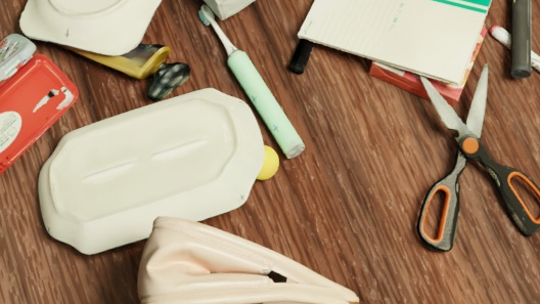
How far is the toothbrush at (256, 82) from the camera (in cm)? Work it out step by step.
Opposite edges: (203, 4), (297, 156)
True size across the line of sight ~ 21.7 cm
Size in pixels = sqrt((297 - 203)**2 + (156 - 4)**2) = 179 px
Focal length ~ 940 px
Depth = focal length * true size / size in pixels = 940 * 21.7 / 179 = 114.0 cm
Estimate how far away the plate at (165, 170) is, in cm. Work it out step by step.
Opposite edges: (38, 206), (262, 134)
True size across the line of sight ~ 26.7 cm
Size in pixels = sqrt((262 - 38)**2 + (206 - 134)**2) = 235 px
Depth = focal length * true size / size in pixels = 940 * 26.7 / 235 = 106.8 cm
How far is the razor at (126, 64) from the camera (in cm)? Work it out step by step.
Opposite edges: (70, 48), (156, 101)
True size across the line of sight ~ 12.2 cm
Size in pixels = sqrt((156 - 70)**2 + (101 - 48)**2) = 101 px
Depth = focal length * true size / size in pixels = 940 * 12.2 / 101 = 113.5 cm
